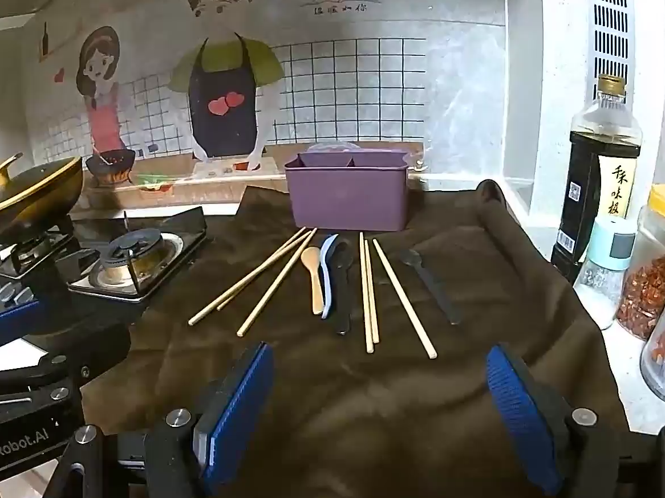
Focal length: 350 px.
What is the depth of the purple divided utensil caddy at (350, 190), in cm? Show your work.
Actual size ≈ 18.2 cm
Edges: (288, 190), (406, 190)
Size in the image = 406 − 288 = 118 px
Distance from the camera = focal length × actual size / size in the image = 350 × 18.2 / 118 = 54.0 cm
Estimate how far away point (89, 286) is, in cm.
40.3
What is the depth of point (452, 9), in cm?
49.1
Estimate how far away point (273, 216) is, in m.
0.59
